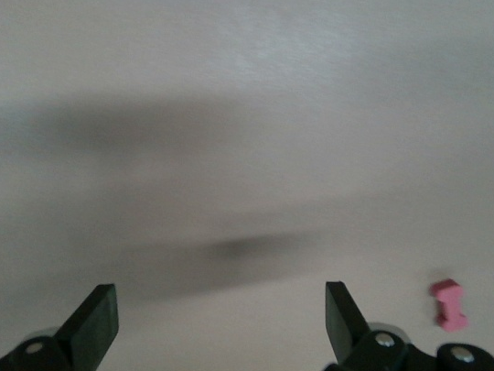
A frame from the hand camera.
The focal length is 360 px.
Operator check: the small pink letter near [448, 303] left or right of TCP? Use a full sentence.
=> To reach the small pink letter near [448, 303], the hand has to go right.
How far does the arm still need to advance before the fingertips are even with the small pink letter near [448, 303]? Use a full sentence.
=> Depth-wise, along the approach, the small pink letter near [448, 303] lies in front of the fingers by 5.7 centimeters.
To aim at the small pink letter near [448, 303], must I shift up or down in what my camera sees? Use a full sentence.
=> To point right at the small pink letter near [448, 303], the image-frame shift for the gripper is down.
